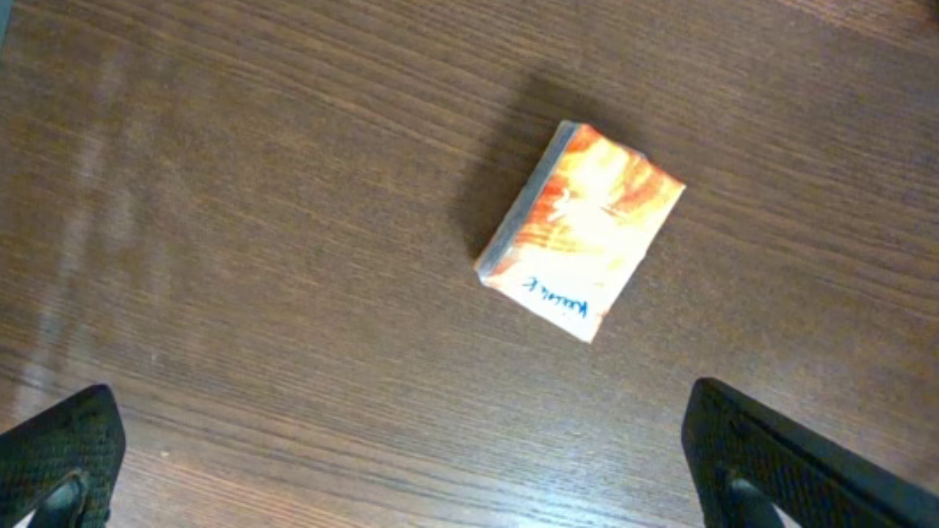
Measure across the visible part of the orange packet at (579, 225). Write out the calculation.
Real span ≈ 7.2 cm
Opposite edges: (529, 309), (626, 149)
Span in pixels = √((626 - 529)² + (309 - 149)²) = 187 px
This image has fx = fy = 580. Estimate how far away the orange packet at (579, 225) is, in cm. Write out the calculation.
Depth = focal length · real span / span in pixels = 580 · 7.2 / 187 = 22.3 cm
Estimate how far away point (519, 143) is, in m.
0.249
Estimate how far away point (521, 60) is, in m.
0.246
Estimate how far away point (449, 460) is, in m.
0.265
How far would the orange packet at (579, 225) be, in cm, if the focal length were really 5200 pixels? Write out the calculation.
Depth = focal length · real span / span in pixels = 5200 · 7.2 / 187 = 200.2 cm
